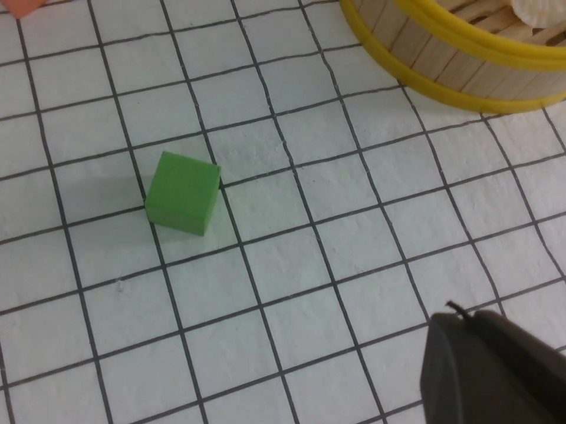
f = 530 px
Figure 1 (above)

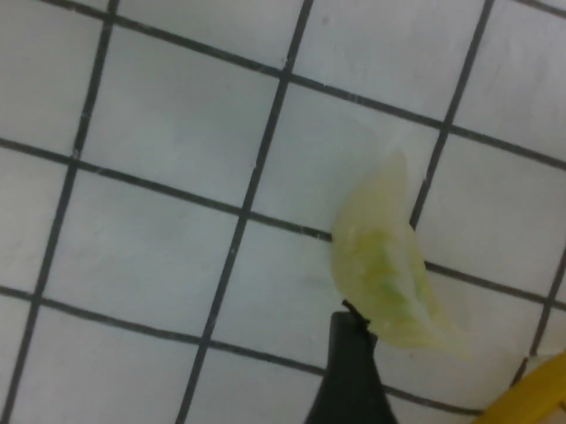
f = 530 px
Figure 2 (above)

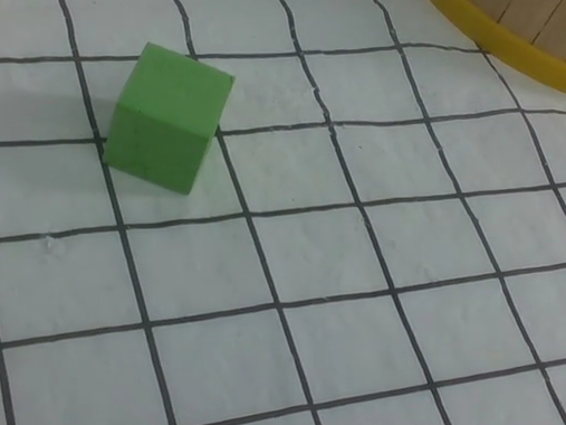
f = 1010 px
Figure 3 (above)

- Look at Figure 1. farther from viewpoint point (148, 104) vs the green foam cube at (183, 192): Point (148, 104).
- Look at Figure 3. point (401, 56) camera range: 475 millimetres.
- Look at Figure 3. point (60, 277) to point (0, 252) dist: 22 millimetres.
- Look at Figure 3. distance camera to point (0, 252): 345 millimetres.
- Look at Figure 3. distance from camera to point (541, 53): 463 millimetres.
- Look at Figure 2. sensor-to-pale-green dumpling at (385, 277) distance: 155 millimetres.
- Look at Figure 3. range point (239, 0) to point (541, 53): 141 millimetres.
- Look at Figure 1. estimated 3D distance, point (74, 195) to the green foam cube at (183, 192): 76 millimetres.
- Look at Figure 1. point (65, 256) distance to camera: 306 millimetres.
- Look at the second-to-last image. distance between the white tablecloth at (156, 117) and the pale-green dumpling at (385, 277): 78 millimetres.
